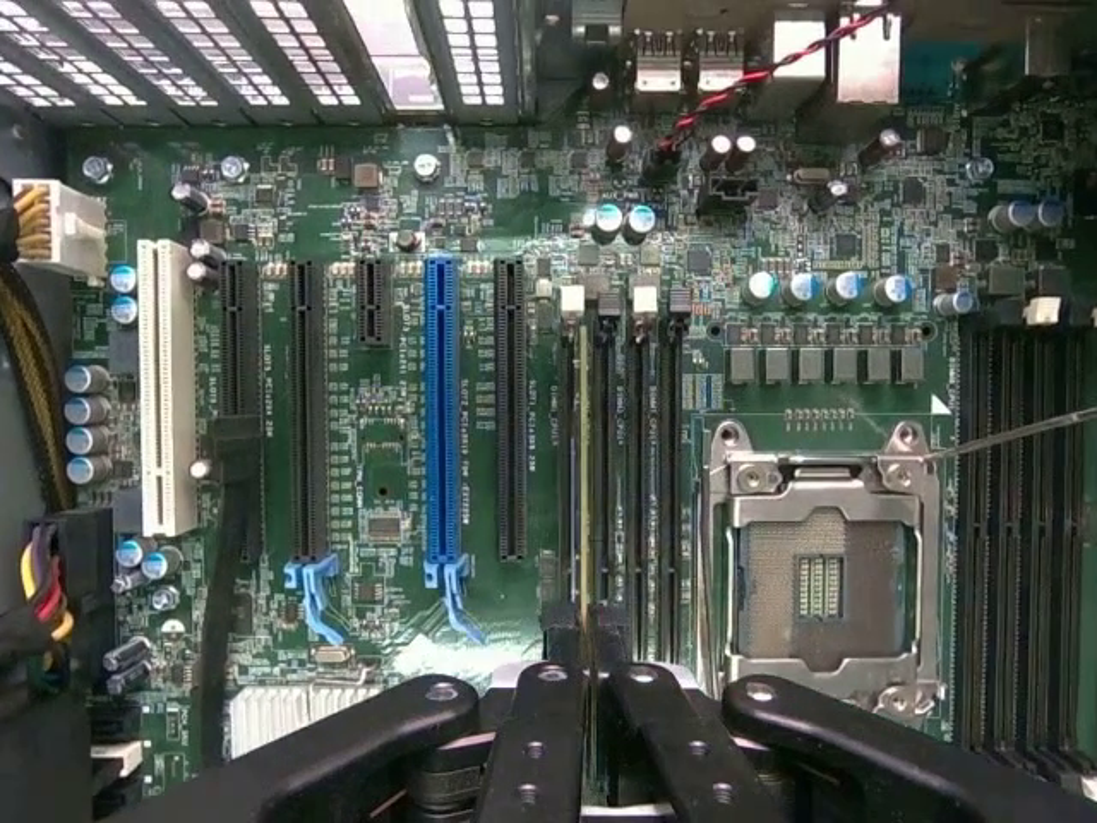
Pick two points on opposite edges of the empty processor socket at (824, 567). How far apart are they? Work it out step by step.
Actual size ≈ 7.4 cm
Edge pixels: (704, 565), (939, 569)
Size in the image = sqrt((939 - 704)^2 + (569 - 565)^2) = 235 px
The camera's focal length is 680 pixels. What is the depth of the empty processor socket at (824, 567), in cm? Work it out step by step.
Depth = focal length * actual size / size in the image = 680 * 7.4 / 235 = 21.4 cm
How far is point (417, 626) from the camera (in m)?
0.210
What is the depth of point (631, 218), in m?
0.200
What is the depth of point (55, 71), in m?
0.172
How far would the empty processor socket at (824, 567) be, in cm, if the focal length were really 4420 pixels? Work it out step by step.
Depth = focal length * actual size / size in the image = 4420 * 7.4 / 235 = 139.2 cm
